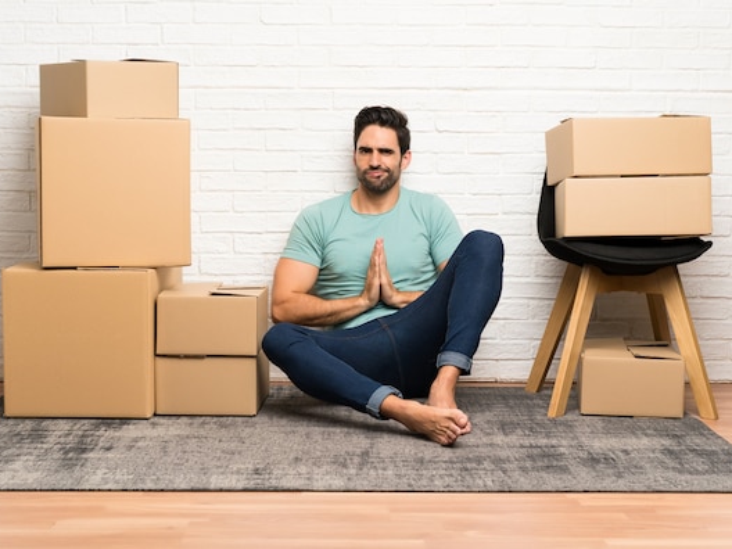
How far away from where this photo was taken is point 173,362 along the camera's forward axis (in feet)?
9.17

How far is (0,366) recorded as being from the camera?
3372 mm

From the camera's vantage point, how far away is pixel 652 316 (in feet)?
10.5

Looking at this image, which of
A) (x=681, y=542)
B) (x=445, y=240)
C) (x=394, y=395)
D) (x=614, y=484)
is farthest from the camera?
(x=445, y=240)

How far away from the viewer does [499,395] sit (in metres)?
3.13

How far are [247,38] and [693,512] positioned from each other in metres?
2.16

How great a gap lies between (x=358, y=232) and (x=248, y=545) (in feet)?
5.08

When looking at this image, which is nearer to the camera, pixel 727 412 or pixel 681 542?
pixel 681 542

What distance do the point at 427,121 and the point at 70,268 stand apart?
52.0 inches

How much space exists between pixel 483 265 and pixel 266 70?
1135 millimetres

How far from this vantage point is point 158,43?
10.8ft

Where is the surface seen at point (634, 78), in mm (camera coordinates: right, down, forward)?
(935, -684, 3342)

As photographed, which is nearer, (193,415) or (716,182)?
(193,415)

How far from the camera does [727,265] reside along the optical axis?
3.40 meters

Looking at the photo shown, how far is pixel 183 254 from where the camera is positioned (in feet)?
9.14

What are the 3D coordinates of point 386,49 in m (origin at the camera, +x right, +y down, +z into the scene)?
(0.07, -0.78, 3.31)

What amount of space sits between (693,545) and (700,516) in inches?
7.4

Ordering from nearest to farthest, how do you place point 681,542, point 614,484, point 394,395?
point 681,542 < point 614,484 < point 394,395

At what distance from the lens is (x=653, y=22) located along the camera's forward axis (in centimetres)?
334

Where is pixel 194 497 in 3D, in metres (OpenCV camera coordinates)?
(-0.36, 0.46, 1.99)

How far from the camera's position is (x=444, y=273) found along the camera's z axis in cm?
278

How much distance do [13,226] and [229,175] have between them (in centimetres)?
77

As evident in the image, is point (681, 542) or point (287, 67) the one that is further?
point (287, 67)
